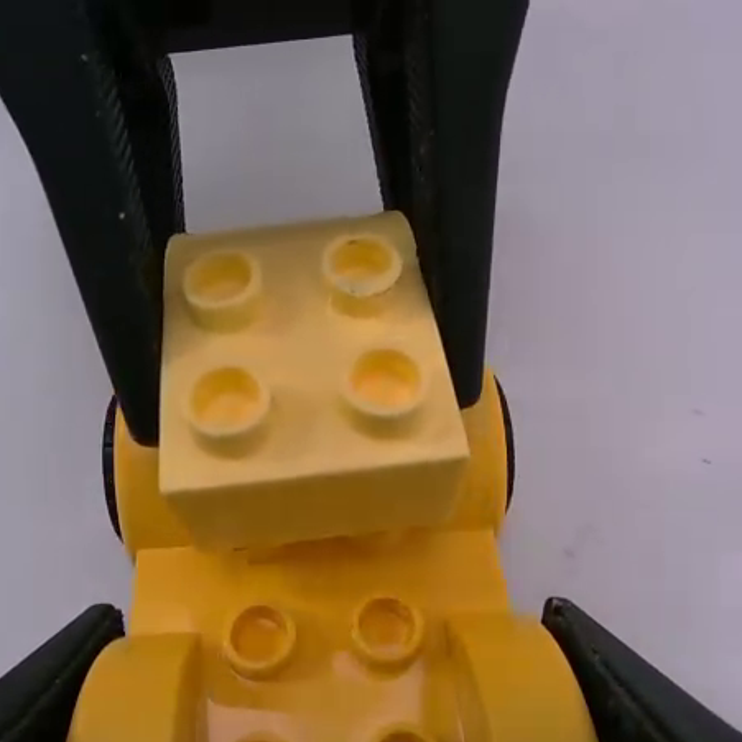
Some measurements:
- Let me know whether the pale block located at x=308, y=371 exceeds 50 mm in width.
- no
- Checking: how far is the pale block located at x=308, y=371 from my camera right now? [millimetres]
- 74 mm
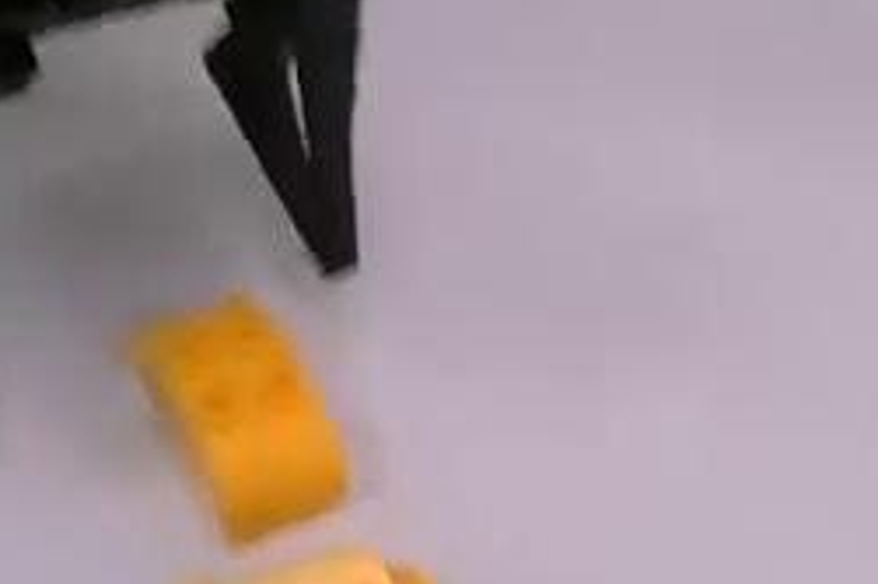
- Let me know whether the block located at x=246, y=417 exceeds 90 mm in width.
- no
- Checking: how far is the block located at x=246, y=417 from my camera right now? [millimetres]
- 322 mm
